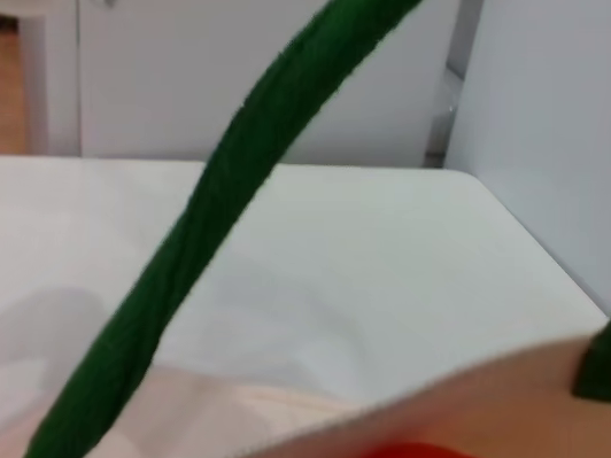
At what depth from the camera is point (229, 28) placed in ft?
2.256

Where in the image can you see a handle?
(206, 214)

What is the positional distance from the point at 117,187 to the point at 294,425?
1.005 ft

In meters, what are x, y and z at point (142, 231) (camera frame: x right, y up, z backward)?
(-0.131, -0.002, -0.561)

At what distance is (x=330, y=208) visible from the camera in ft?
2.066

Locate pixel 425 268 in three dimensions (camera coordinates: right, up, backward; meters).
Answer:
(0.098, -0.032, -0.569)

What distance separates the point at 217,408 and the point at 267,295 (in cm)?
11.7

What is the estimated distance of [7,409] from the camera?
1.278 feet

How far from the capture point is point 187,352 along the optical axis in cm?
44.5

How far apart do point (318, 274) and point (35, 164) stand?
0.290 meters

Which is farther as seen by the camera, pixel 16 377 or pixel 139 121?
pixel 139 121

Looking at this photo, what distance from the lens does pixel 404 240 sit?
0.599m

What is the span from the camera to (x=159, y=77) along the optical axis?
695 millimetres

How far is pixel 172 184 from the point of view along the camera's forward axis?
0.636 meters

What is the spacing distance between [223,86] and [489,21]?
0.283 meters

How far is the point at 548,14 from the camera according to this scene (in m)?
0.630

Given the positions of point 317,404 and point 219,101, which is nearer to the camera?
point 317,404
